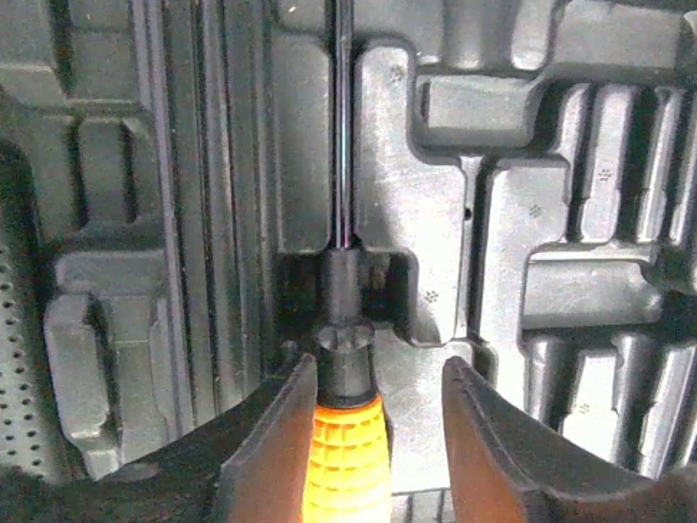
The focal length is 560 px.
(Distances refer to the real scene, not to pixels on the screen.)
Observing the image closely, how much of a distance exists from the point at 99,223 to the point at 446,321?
9.4 cm

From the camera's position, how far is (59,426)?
15.7 cm

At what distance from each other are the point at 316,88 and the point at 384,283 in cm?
5.5

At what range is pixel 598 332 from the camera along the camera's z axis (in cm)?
17.0

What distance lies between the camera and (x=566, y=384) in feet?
0.550

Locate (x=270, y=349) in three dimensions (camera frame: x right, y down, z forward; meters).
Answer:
(-0.020, 0.024, 0.149)

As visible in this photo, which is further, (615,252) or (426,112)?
(615,252)

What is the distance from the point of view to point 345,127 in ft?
0.456

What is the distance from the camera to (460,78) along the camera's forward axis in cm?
14.1

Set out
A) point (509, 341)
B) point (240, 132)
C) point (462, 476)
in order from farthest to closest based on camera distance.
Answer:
point (509, 341) → point (240, 132) → point (462, 476)

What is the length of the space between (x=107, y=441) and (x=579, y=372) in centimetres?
13.8

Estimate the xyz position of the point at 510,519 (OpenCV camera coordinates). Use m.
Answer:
(0.020, 0.032, 0.065)

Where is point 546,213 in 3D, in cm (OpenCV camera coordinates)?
(5.4, -1.3, 14.9)

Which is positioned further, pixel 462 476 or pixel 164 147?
pixel 164 147

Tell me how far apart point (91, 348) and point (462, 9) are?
125mm

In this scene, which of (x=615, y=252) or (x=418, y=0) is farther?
(x=615, y=252)

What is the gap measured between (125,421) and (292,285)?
0.059 m

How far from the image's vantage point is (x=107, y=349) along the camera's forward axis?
0.147 m

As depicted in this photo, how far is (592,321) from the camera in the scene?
0.171 meters

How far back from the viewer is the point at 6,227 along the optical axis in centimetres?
13.9

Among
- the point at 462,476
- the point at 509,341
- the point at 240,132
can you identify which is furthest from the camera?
the point at 509,341

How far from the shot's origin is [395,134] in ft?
0.460

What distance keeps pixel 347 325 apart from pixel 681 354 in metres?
0.108
